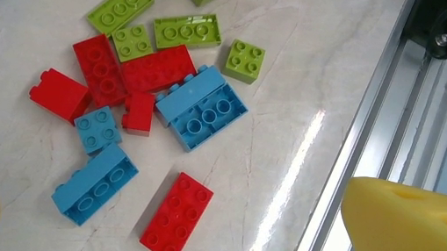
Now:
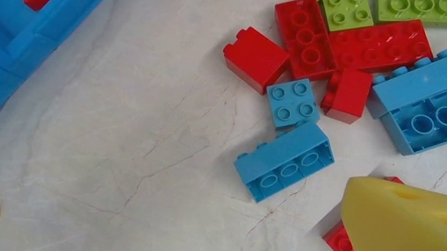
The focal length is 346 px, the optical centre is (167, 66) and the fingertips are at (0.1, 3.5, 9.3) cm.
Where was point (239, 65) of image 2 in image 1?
[44, 104]
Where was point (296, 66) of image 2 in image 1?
[97, 96]
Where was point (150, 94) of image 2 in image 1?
out of view
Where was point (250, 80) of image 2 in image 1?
[58, 116]
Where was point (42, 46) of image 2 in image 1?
out of view
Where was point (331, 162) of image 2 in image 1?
[136, 173]
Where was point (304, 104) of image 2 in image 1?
[106, 129]
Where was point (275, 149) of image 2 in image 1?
[86, 174]
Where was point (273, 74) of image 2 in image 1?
[76, 107]
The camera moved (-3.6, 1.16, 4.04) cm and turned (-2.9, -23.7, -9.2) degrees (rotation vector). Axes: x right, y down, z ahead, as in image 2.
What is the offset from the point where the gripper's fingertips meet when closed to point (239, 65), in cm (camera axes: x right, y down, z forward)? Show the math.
In image 1: (44, 104)
Lens distortion: small
With the camera's turn undone = (44, 104) rotated by (2.9, 23.7, 9.2) degrees = (189, 77)
Shift in x = 189 − 239 = -50 px
Pixels from centre = 189 − 167 = 22 px
Depth = (focal length × move right − pixels from centre × move ahead) ÷ shift = (346 × (-3.6) − 22 × 4.04) ÷ (-50) = (-1245.6 − 88.88) ÷ (-50) = -1334.48 ÷ (-50) = 26.7 cm
Right of the camera = (x − centre x) × depth ÷ focal length = (239 − 167) × 26.7 ÷ 346 = 5.6 cm
Down from the camera = (y − centre y) × depth ÷ focal length = (65 − 66) × 26.7 ÷ 346 = -0.1 cm
From the fingertips = (right, down, depth) − fingertips = (5.6, -0.1, 26.7) − (0.1, 3.5, 9.3) = (5.5, -3.6, 17.4) cm
Between the fingers? no
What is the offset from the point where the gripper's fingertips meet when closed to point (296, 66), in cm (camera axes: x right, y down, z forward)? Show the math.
In image 1: (97, 96)
Lens distortion: small
With the camera's turn undone = (97, 96) rotated by (2.9, 23.7, 9.2) degrees = (239, 78)
Shift in x = 239 − 296 = -57 px
Pixels from centre = 239 − 167 = 72 px
Depth = (focal length × move right − pixels from centre × move ahead) ÷ shift = (346 × (-3.6) − 72 × 4.04) ÷ (-57) = (-1245.6 − 290.88) ÷ (-57) = -1536.48 ÷ (-57) = 27.0 cm
Right of the camera = (x − centre x) × depth ÷ focal length = (296 − 167) × 27.0 ÷ 346 = 10.1 cm
Down from the camera = (y − centre y) × depth ÷ focal length = (66 − 66) × 27.0 ÷ 346 = 0.0 cm
From the fingertips = (right, down, depth) − fingertips = (10.1, 0.0, 27.0) − (0.1, 3.5, 9.3) = (10.0, -3.5, 17.7) cm
Between the fingers? no
